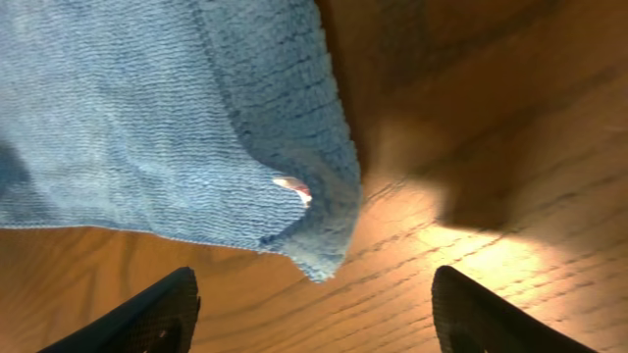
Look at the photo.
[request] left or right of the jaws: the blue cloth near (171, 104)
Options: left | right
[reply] left
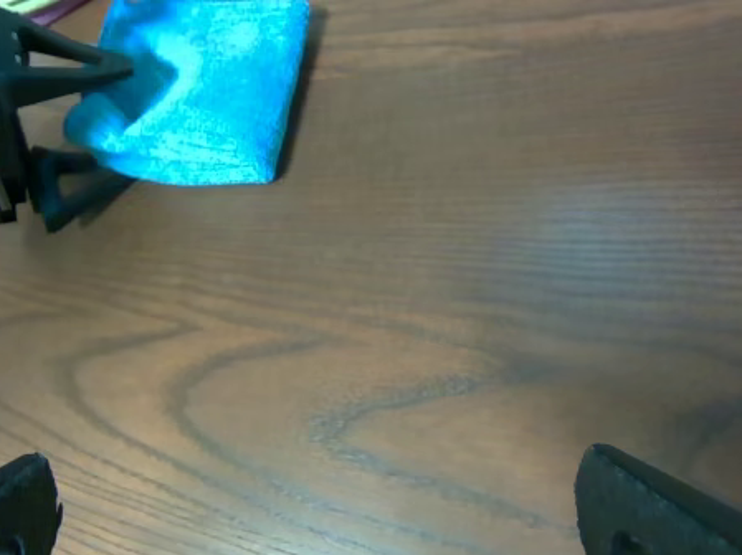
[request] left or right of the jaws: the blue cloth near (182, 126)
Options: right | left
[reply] left
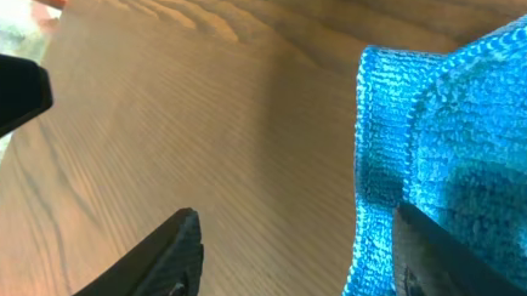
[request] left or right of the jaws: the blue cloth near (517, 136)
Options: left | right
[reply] right
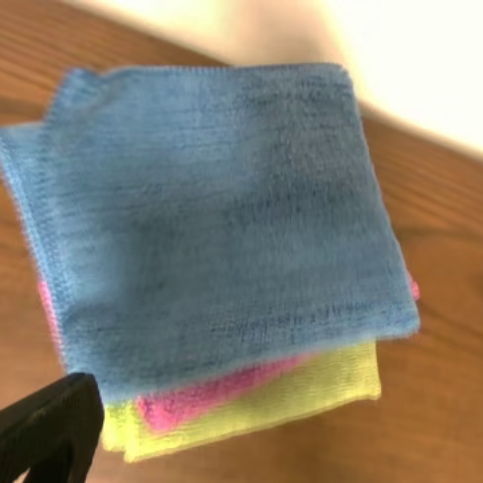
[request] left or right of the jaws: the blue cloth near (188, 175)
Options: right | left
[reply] left
